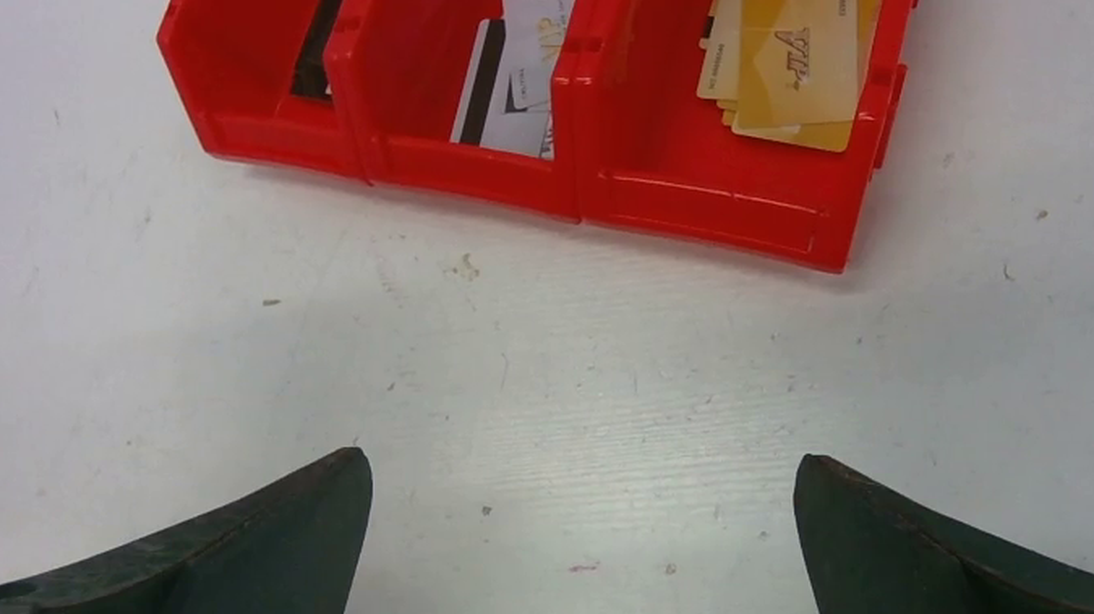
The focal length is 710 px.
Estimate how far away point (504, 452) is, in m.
0.35
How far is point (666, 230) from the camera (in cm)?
31.3
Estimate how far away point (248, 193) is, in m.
0.43
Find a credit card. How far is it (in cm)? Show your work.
Location: (798, 62)
Endpoints: (741, 60), (856, 60)
Span in the image = 856 - 741 = 115 px
True span ≈ 5.3 cm
Distance = focal length * true span / span in the image = 710 * 5.3 / 115 = 32.7 cm
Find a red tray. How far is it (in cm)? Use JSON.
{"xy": [358, 132], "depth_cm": 34.5}
